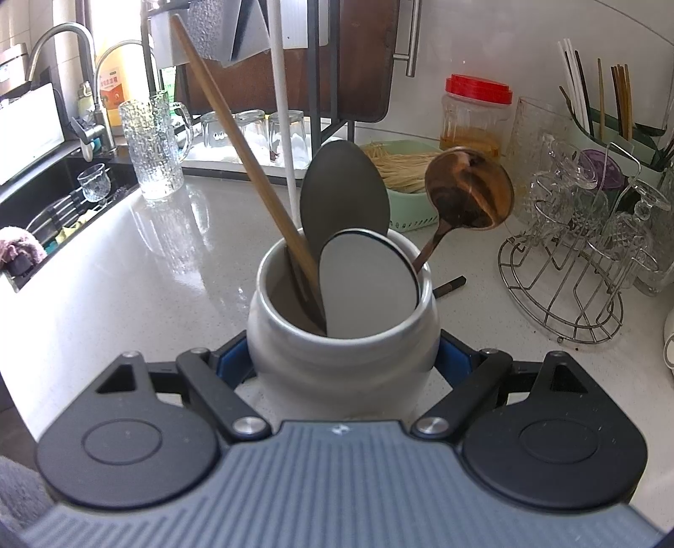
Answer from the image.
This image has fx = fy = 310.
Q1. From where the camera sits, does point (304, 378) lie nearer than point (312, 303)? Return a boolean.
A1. True

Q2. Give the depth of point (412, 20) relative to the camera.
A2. Approx. 32.8 centimetres.

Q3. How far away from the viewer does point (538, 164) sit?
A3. Approx. 35.0 centimetres.

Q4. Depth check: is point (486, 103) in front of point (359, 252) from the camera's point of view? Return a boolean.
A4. False

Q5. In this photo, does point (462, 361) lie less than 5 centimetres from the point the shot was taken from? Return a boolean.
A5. False

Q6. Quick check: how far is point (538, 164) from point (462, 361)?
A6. Approx. 38.1 centimetres.

